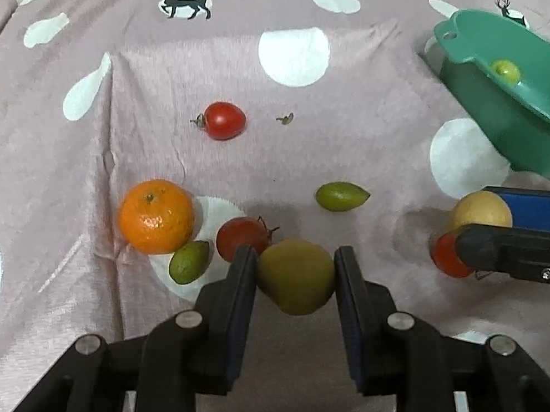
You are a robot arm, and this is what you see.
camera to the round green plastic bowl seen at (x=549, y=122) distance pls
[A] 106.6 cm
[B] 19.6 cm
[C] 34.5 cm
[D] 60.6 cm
B
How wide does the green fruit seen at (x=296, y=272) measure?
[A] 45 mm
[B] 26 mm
B
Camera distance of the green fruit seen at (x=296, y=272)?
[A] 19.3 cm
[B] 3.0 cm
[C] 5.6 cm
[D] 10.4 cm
D
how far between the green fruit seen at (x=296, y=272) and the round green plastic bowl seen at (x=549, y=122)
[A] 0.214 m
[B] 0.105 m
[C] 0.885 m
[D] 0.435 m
A
